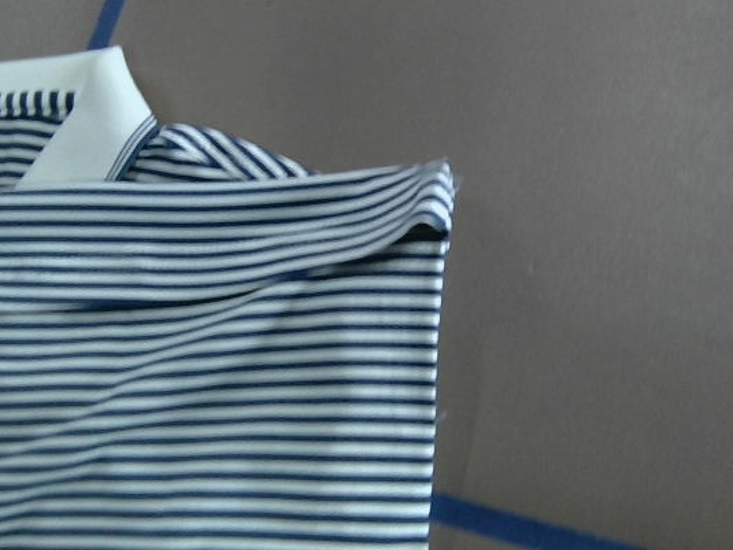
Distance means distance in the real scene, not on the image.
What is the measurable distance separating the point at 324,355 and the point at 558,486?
0.295 ft

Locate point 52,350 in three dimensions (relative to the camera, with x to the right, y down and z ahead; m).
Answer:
(-0.120, 0.029, 0.242)

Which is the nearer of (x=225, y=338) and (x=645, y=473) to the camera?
(x=645, y=473)

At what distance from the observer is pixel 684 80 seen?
240 millimetres

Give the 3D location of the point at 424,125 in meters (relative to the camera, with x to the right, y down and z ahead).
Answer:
(0.023, -0.059, 0.251)

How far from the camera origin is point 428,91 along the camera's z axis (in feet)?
0.834

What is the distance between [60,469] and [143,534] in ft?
0.132

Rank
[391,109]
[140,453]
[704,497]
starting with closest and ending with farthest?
[704,497] < [140,453] < [391,109]

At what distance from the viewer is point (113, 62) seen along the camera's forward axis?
0.905 feet

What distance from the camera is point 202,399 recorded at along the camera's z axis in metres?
0.228

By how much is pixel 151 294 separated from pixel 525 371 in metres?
0.140

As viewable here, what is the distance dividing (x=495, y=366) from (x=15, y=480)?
0.179 metres

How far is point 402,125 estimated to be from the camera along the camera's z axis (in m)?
0.252

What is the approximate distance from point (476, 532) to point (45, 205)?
206 mm

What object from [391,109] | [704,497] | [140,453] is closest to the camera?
[704,497]

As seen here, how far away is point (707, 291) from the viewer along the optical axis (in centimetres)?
21.9

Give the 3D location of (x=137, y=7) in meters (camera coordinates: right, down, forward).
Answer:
(-0.104, -0.121, 0.287)

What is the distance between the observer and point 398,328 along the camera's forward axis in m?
0.224

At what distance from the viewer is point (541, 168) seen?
23.9 centimetres

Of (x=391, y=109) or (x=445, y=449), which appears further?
(x=391, y=109)

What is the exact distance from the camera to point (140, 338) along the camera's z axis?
23.8cm

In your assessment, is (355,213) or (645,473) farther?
(355,213)
